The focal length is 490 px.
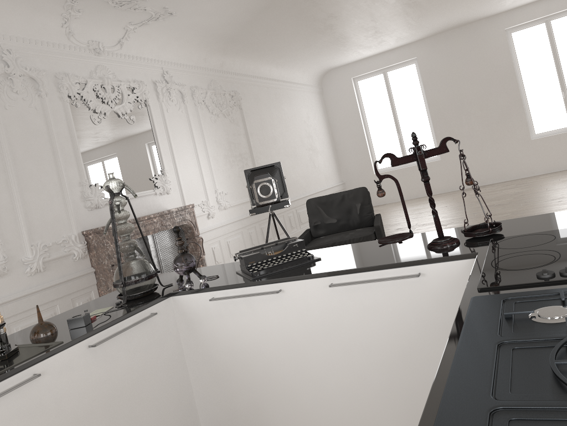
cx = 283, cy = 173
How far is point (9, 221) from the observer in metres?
4.85

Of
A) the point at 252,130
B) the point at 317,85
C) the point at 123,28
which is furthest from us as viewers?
the point at 317,85

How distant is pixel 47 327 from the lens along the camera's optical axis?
6.92ft

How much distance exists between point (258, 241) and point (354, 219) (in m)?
3.20

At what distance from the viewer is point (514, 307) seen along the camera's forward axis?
1160mm

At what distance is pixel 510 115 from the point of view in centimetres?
1140

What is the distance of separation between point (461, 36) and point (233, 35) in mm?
6215

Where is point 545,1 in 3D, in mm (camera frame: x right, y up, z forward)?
(5813, 3811, 10875)

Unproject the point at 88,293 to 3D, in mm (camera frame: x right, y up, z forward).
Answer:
(-2179, -1330, 5464)

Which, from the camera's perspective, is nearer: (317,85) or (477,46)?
(477,46)

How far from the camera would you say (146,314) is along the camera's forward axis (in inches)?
88.9

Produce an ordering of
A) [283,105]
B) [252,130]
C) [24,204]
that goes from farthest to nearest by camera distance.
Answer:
[283,105] > [252,130] > [24,204]

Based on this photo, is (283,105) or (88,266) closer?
(88,266)

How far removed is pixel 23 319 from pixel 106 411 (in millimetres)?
3365

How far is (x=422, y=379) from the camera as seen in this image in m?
1.90

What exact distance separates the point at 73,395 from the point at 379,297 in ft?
4.03

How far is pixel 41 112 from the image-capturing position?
5.43m

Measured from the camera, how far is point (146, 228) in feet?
19.1

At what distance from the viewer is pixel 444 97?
1200cm

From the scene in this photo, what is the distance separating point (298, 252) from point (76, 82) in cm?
457

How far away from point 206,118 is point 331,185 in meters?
5.14

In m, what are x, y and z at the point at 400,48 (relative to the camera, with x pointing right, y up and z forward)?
(2.94, 3.16, 12.35)

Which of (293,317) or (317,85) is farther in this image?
(317,85)
